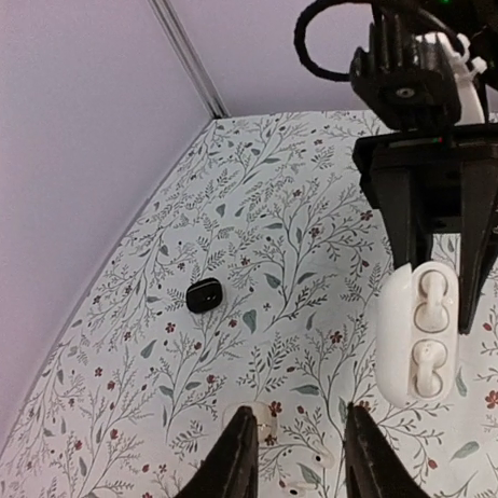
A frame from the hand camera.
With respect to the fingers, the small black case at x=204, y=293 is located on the left.
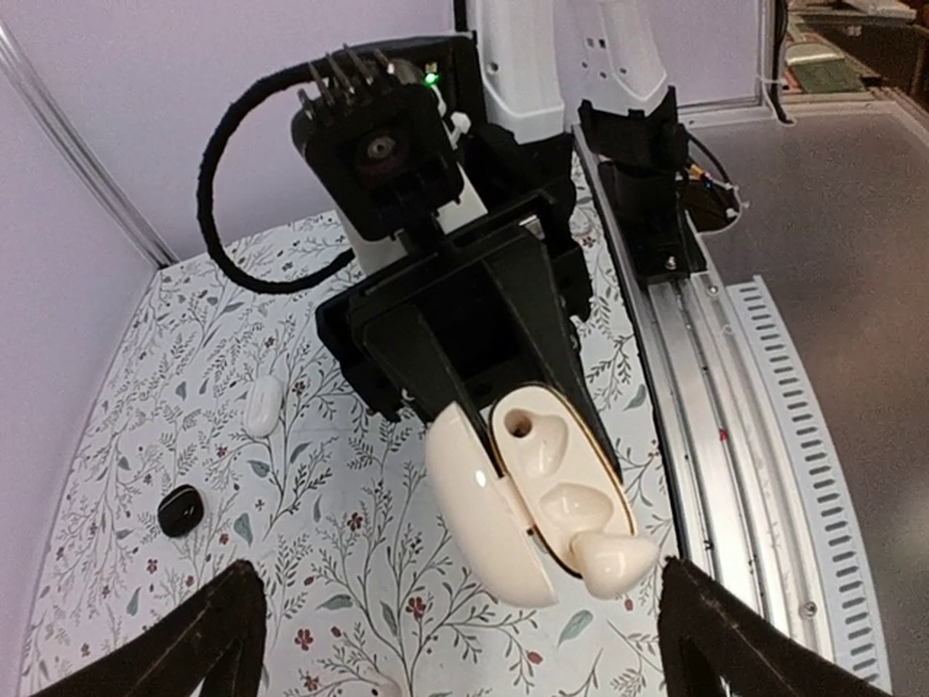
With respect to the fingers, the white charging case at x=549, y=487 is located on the right.
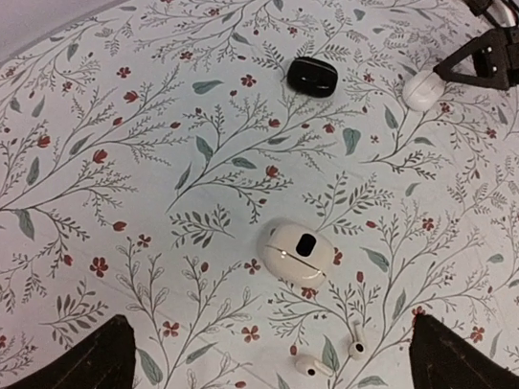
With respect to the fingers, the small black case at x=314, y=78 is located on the right.
